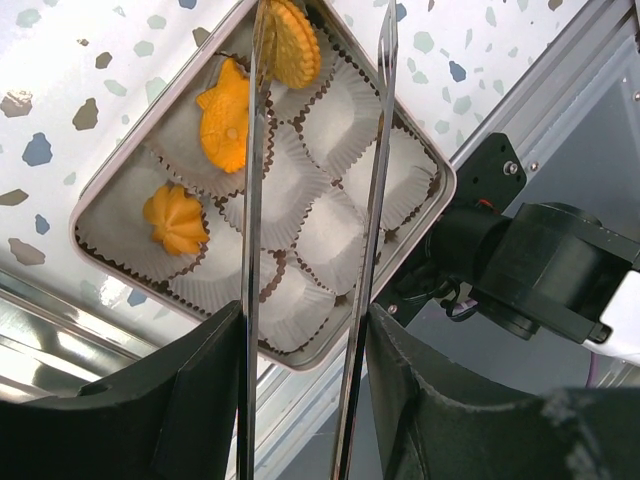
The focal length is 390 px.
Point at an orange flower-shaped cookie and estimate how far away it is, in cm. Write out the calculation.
Position in the image: (176, 220)
Edges: (150, 198), (202, 243)
Size in pixels = sqrt((202 - 150)**2 + (243 - 198)**2) = 69 px
Actual size ~ 4.0 cm
Distance from the camera = focal length * actual size / size in pixels = 390 * 4.0 / 69 = 22.6 cm
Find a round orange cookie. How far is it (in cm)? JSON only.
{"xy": [292, 43], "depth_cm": 21.0}
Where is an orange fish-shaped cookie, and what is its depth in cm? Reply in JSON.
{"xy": [226, 126], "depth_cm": 22.3}
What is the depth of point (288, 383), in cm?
33.9
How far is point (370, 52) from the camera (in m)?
0.280
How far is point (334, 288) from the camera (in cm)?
29.3
